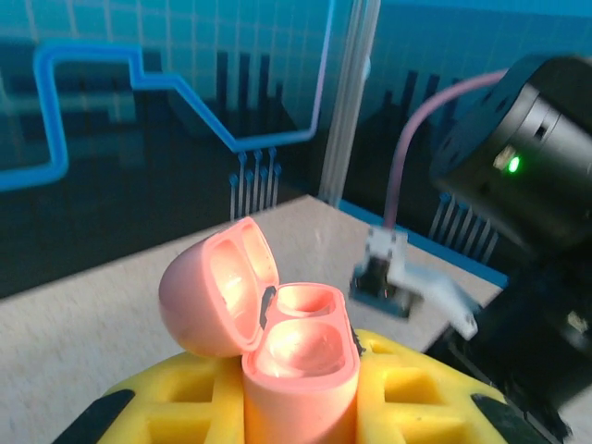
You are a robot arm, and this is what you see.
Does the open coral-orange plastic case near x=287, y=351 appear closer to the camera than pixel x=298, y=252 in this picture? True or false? True.
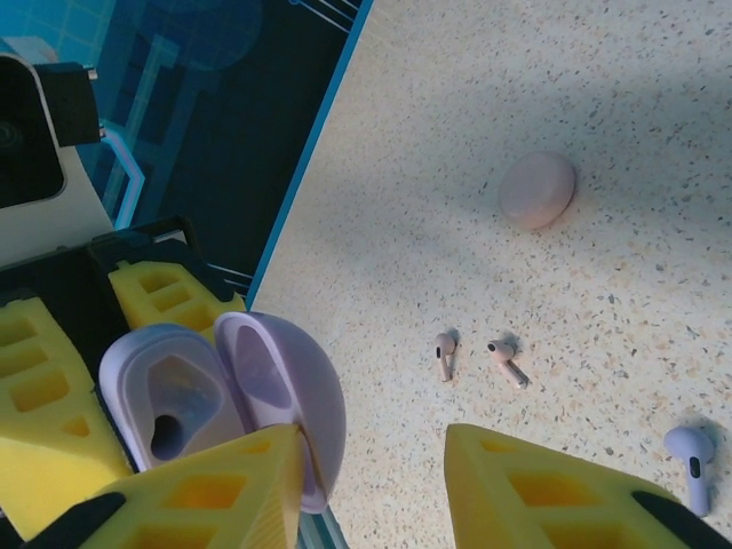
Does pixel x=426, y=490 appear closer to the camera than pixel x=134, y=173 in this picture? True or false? True.
